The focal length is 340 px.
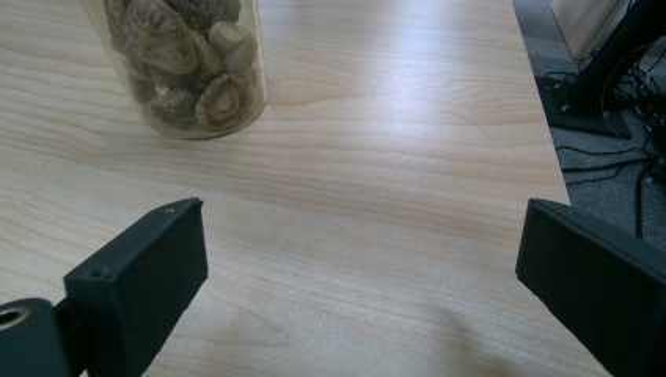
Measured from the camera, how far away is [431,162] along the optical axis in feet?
0.516

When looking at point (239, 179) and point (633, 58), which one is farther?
point (633, 58)

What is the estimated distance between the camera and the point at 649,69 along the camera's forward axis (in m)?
1.377

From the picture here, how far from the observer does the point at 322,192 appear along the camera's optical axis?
0.144 meters

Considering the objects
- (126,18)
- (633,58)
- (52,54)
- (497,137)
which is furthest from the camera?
(633,58)

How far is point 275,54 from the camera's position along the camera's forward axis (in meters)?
0.208

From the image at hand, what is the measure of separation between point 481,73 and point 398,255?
140 millimetres

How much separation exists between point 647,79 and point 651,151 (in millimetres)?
408

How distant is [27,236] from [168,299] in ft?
0.306

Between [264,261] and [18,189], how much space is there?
0.352 feet

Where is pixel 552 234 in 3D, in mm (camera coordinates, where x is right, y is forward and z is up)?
(53, 81, -11)

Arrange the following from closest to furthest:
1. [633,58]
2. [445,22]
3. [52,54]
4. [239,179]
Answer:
[239,179] < [52,54] < [445,22] < [633,58]

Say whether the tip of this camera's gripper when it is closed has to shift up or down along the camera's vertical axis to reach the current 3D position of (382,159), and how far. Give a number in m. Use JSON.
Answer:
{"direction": "up", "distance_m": 0.022}

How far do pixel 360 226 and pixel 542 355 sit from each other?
0.238 feet

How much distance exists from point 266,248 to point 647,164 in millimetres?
1476

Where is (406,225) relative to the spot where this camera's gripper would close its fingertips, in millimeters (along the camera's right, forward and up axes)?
(21, 23, -6)

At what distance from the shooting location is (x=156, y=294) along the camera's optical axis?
0.222 feet

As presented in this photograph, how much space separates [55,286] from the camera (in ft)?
0.372

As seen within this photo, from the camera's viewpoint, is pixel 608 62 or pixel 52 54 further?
pixel 608 62

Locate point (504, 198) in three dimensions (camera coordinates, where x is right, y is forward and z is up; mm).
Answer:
(75, 146, -4)

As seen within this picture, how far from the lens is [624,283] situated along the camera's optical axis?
0.213ft

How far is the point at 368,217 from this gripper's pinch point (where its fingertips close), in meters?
0.025

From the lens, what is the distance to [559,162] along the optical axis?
1122 millimetres

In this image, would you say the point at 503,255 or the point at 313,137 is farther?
the point at 313,137

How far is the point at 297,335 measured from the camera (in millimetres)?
108

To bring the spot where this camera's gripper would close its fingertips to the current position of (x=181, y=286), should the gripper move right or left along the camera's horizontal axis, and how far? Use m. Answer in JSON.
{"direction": "left", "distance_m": 0.043}

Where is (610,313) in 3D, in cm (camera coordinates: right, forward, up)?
(5.6, 6.8, -2.5)
